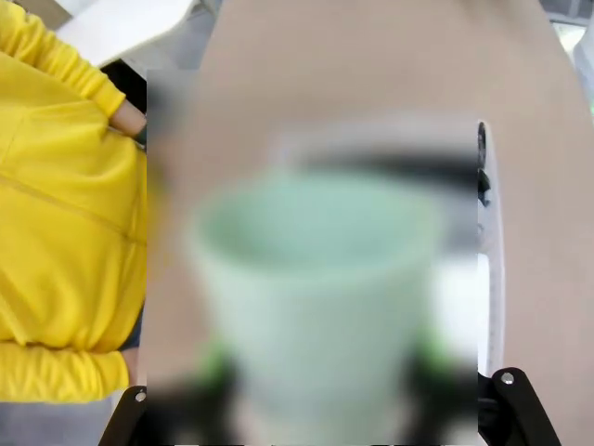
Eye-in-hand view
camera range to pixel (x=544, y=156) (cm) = 30.4
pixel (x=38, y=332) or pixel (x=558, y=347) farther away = pixel (x=38, y=332)
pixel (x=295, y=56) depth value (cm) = 48.2
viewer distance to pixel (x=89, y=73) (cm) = 42.3
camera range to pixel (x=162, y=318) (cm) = 42.3
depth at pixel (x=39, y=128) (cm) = 33.5
